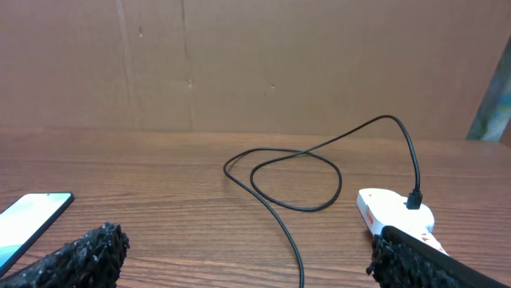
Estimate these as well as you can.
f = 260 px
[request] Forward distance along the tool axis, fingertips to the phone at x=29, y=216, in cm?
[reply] It's 20.4 cm.
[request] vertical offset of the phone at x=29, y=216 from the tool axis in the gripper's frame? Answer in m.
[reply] It's 0.166 m down in the gripper's frame.
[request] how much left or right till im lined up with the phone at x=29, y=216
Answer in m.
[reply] Looks like 0.309 m left.
